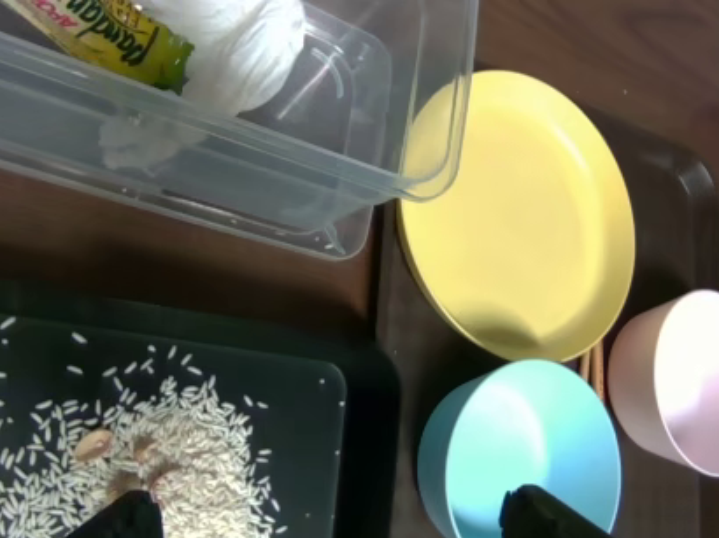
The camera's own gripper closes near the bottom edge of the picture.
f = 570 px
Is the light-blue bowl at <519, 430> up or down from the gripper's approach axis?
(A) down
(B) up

A

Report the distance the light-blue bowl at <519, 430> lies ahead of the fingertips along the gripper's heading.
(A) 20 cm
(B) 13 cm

A

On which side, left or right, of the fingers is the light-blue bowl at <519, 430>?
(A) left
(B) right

B

